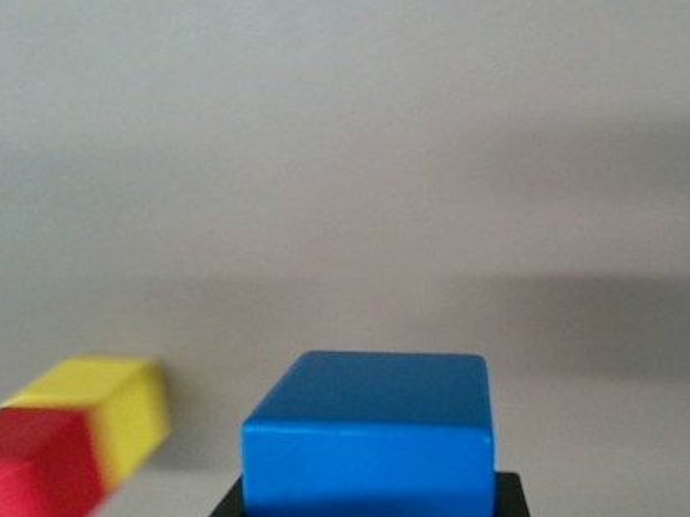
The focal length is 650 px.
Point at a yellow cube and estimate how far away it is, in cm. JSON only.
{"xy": [116, 389], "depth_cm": 32.4}
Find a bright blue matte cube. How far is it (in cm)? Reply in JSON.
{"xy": [367, 448], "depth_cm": 13.0}
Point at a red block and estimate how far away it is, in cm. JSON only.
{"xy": [15, 482], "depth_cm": 25.9}
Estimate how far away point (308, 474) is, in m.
0.13
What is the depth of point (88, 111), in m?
0.31
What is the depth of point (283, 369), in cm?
34.5
